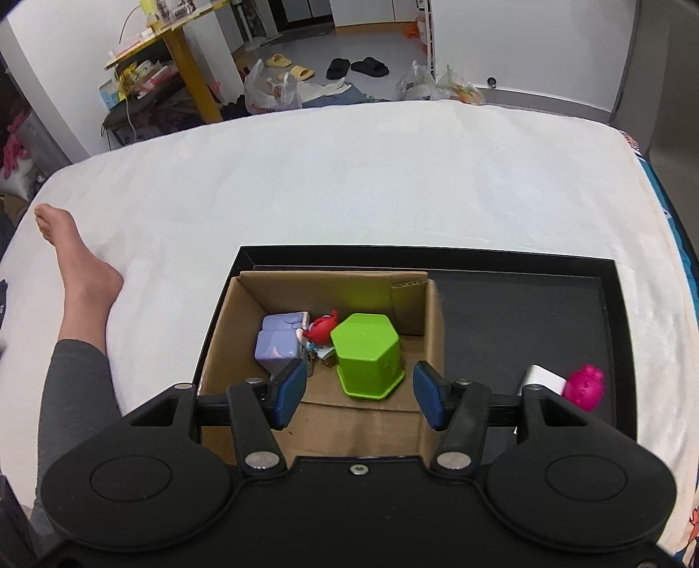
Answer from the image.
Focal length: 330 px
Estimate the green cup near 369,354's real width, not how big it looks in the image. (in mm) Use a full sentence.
Side to side, the width of the green cup near 369,354 is about 47 millimeters.
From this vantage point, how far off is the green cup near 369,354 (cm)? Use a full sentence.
In camera coordinates, the green cup near 369,354 has a depth of 22.1 centimeters.
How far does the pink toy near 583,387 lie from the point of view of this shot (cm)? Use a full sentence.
From where the picture was taken, the pink toy near 583,387 is about 20.7 centimeters away.
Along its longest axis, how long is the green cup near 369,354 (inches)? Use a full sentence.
The physical length of the green cup near 369,354 comes to roughly 2.7 inches.
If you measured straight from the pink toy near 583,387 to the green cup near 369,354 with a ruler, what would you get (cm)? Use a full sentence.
The segment joining the pink toy near 583,387 and the green cup near 369,354 has a length of 17.5 centimeters.
